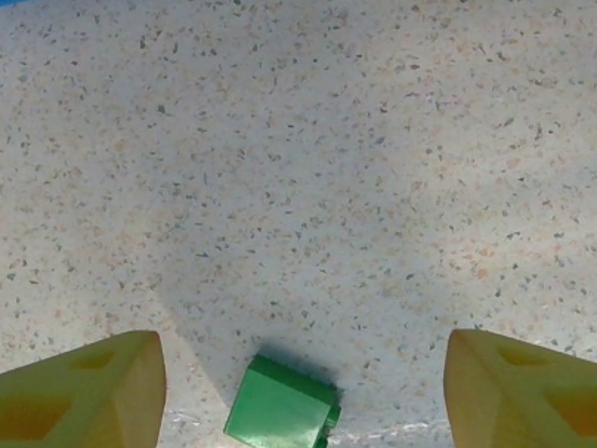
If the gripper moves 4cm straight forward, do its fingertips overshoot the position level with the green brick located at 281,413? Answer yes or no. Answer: No.
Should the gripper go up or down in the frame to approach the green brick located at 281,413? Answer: down
